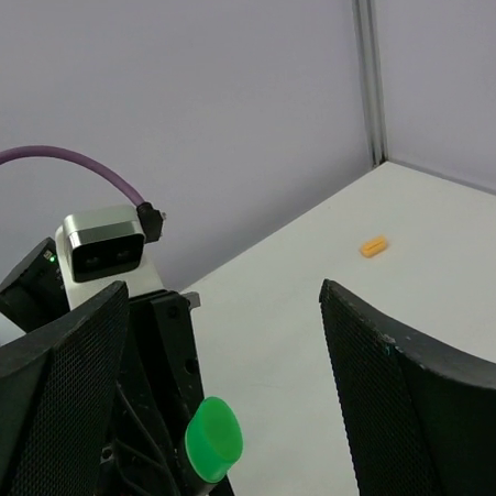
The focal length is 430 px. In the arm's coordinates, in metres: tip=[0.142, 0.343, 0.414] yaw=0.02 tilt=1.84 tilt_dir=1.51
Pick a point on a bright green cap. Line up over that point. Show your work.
Bright green cap: at (212, 436)
Where the gripper would land: below the image
Error right in the image ≈ -0.023 m
Error up in the image ≈ -0.011 m (measured parallel to the ground, though from here the point appears above the landing spot)
Image right, in the arm's axes = (cos(yaw), sin(yaw)) = (cos(0.02), sin(0.02)) = (1.000, 0.020)
Image up, in the arm's axes = (-sin(yaw), cos(yaw)) = (-0.020, 1.000)
Move = error right · image right + error up · image up = -0.023 · (1.000, 0.020) + (-0.011) · (-0.020, 1.000) = (-0.023, -0.011) m
New position = tip + move = (0.142, 0.343) + (-0.023, -0.011) = (0.119, 0.332) m
Distance to move = √((-0.023)² + (-0.011)²) = 0.025 m
Lined up before moving (within 0.02 m)? 0.025 ≥ 0.02, so no
